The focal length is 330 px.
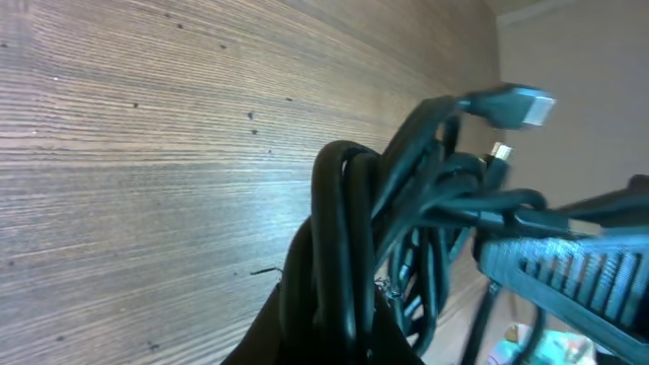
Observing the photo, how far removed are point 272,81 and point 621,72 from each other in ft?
2.579

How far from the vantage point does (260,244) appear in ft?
0.919

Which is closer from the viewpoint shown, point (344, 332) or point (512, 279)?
point (344, 332)

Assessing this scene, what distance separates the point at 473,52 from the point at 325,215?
75.2 cm

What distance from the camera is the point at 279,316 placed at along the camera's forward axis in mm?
71

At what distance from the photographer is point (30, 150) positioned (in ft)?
0.575

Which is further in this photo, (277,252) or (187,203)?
(277,252)

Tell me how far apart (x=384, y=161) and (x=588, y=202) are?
4.23 inches

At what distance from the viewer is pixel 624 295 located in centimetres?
12.2

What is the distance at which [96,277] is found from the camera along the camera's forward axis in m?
0.194

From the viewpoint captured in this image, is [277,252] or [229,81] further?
[277,252]

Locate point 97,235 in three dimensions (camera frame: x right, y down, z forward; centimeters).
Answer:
(-13.6, 3.1, 19.5)

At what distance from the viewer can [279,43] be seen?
0.306 m

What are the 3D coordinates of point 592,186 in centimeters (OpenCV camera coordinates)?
(59.5, 0.6, 72.3)

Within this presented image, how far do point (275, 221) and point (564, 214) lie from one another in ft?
0.707

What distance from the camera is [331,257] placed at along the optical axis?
0.228 feet

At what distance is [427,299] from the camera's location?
0.136 meters

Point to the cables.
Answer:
(407, 233)
